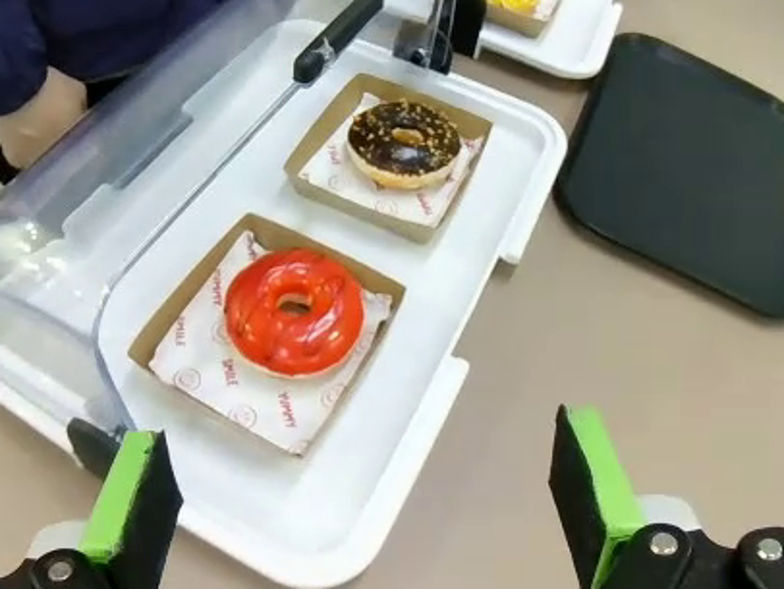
Which border of the image, right or left, is nearer to the black tray at pixel (688,163)?
(A) right
(B) left
A
To slide the black tray at pixel (688,163) away from the centre of the photo, which side of it should you push on, left or right?
(A) right
(B) left
B
